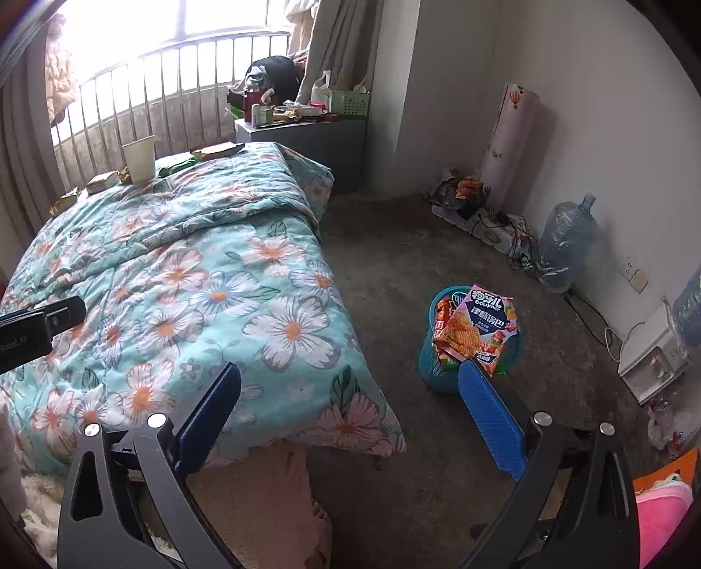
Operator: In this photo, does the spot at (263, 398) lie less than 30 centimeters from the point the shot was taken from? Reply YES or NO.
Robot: YES
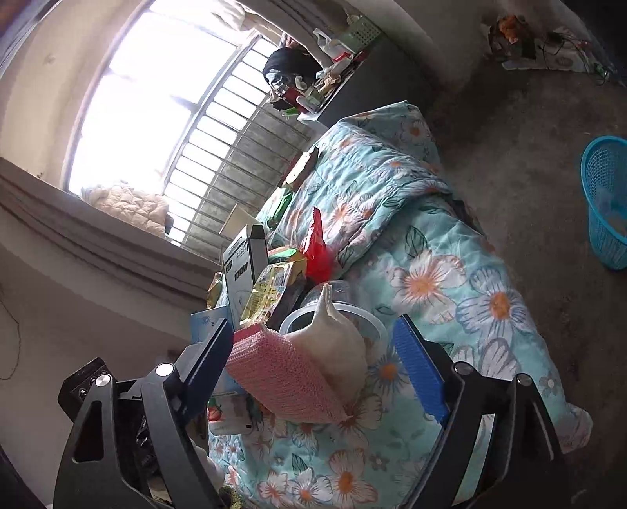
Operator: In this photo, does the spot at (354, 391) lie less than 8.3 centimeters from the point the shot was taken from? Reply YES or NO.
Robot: NO
